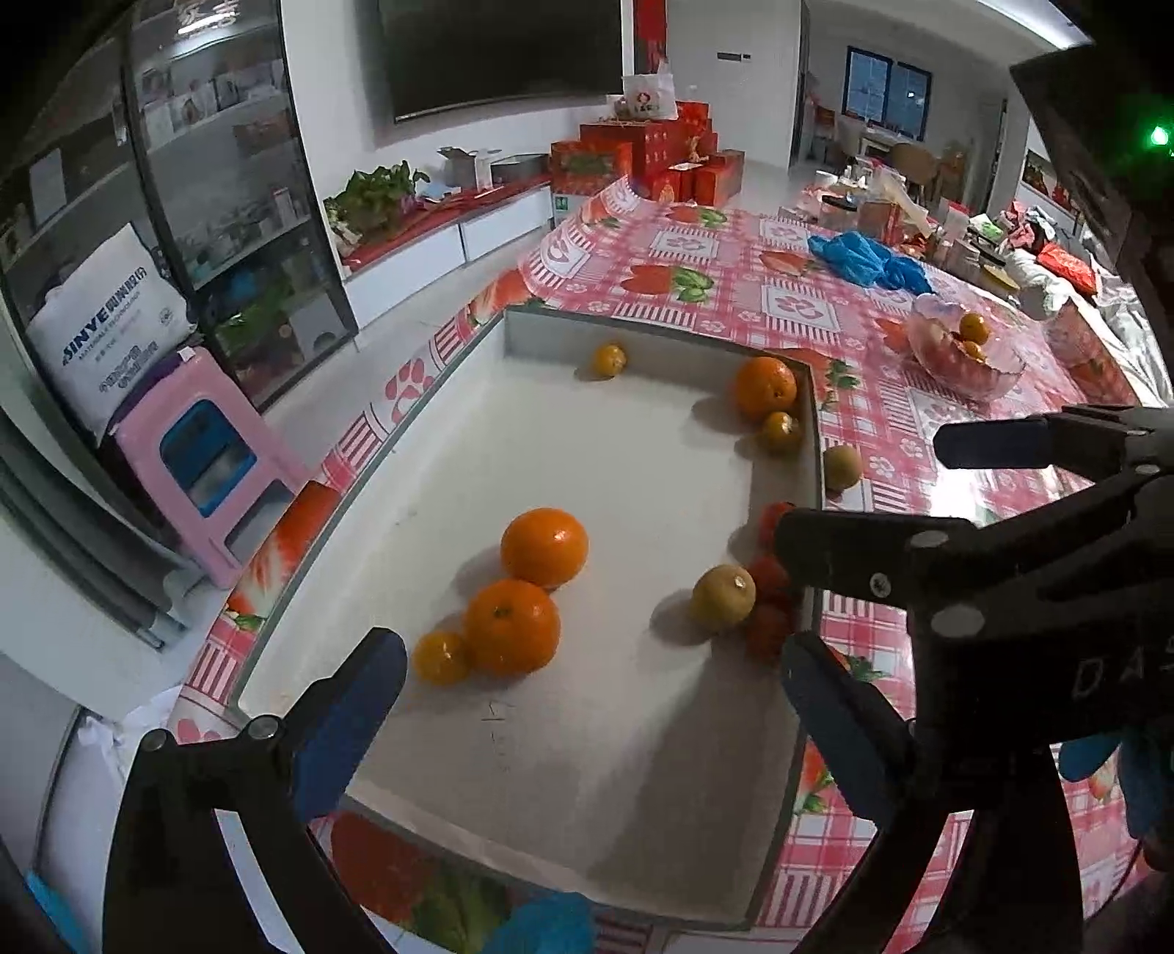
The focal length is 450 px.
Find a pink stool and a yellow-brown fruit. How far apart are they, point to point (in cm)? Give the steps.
Pink stool: at (206, 455), depth ≈ 72.3 cm
Yellow-brown fruit: at (723, 599), depth ≈ 17.0 cm
Gap across the image ≈ 90.7 cm
Depth gap = 72.3 - 17.0 = 55.3 cm
Straight-line distance = √(gap across the image² + depth gap²) = √(90.7² + 55.3²) = 106.2 cm
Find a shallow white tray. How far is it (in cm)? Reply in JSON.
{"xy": [632, 734], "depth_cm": 16.0}
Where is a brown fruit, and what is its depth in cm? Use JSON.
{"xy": [842, 468], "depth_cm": 22.3}
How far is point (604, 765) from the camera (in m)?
0.15
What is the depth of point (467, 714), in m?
0.17
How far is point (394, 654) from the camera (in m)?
0.10
